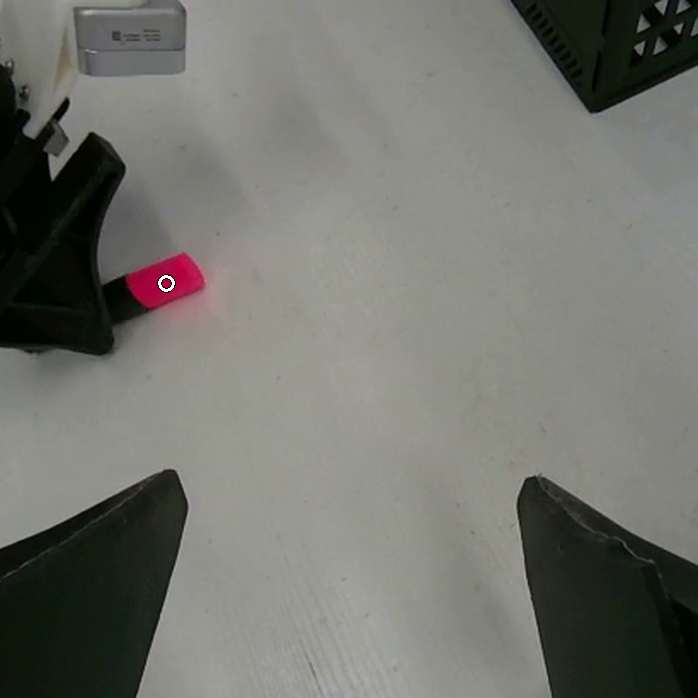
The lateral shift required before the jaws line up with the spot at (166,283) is 10.7cm to the left.
